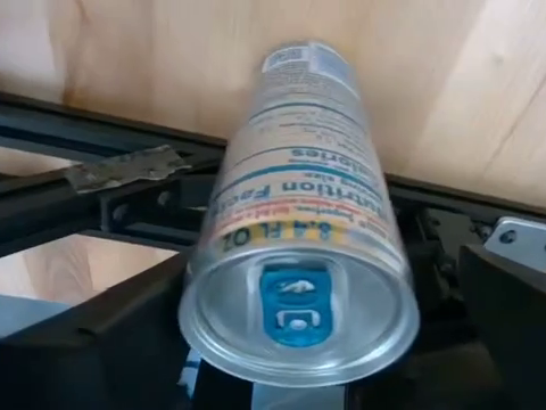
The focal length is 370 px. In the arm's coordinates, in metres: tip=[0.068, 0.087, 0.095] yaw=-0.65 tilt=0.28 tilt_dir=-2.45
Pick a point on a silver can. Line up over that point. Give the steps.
Silver can: pixel (299, 317)
Spot straight below the gripper: (336, 265)
Offset right in the image ≈ -0.008 m
Offset up in the image ≈ 0.011 m (measured in the arm's xy plane; from this camera angle, the point appears below the landing spot)
Image right, in the arm's axes = (cos(yaw), sin(yaw)) = (cos(-0.65), sin(-0.65)) = (0.796, -0.605)
Image up, in the arm's axes = (-sin(yaw), cos(yaw)) = (0.605, 0.796)
Move = offset right × image right + offset up × image up = -0.008 × (0.796, -0.605) + 0.011 × (0.605, 0.796) = (0.000, 0.014) m
New position = tip + move = (0.068, 0.087) + (0.000, 0.014) = (0.068, 0.101) m
Length of the move = √(0.000² + 0.014²) = 0.014 m
Already lined up (within 0.02 m)? 0.014 < 0.02, so yes
